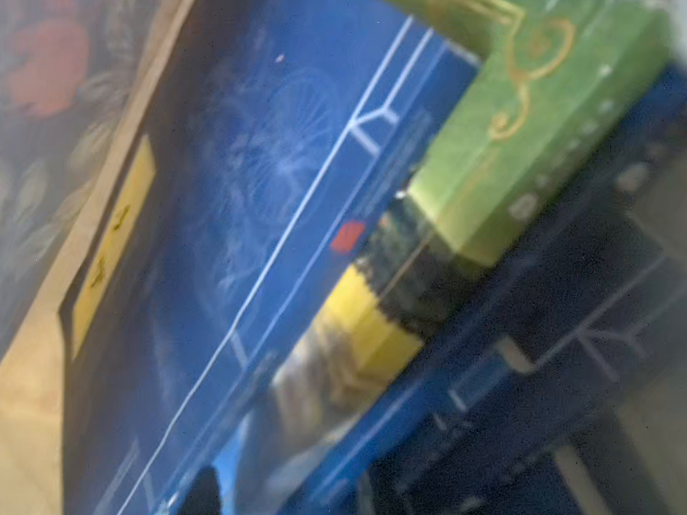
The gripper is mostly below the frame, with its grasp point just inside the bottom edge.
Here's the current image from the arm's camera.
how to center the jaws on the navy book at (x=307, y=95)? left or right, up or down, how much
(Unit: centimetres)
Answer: 0.3 cm right and 6.5 cm up.
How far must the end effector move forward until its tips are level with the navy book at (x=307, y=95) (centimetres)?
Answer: 4.4 cm.
